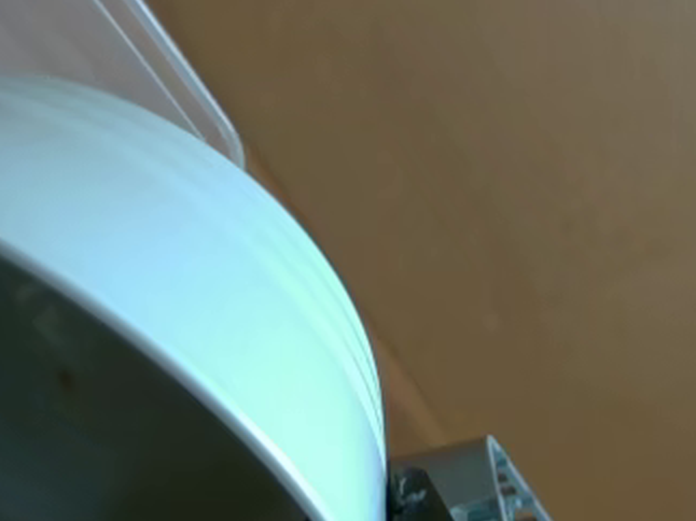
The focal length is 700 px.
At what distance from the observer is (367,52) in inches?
24.09

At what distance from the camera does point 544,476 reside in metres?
1.03

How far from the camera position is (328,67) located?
24.44 inches

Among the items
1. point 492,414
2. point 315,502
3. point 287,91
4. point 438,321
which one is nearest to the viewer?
point 315,502

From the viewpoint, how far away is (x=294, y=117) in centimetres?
65.2

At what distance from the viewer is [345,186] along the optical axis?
0.70 metres

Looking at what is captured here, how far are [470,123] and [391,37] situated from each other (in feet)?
0.38

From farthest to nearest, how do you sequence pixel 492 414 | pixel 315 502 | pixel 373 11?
1. pixel 492 414
2. pixel 373 11
3. pixel 315 502

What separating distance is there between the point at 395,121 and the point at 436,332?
288mm

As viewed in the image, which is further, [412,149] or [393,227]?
[393,227]

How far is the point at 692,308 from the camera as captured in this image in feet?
2.68

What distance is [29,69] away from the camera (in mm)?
342

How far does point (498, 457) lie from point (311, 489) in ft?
2.13

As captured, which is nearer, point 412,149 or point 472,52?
point 472,52

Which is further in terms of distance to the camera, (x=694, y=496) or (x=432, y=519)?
(x=694, y=496)

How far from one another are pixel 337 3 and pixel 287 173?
0.18m

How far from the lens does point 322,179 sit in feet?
2.29

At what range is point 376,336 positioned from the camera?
82.5 cm

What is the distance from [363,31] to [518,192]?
0.23 metres

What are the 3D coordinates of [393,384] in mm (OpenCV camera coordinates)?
(54, 144, 818)

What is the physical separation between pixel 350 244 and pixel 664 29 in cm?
36.6

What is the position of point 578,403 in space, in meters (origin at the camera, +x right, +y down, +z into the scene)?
(0.310, 0.192, 0.928)

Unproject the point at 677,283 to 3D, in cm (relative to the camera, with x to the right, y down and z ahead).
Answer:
(38.2, 2.6, 79.2)
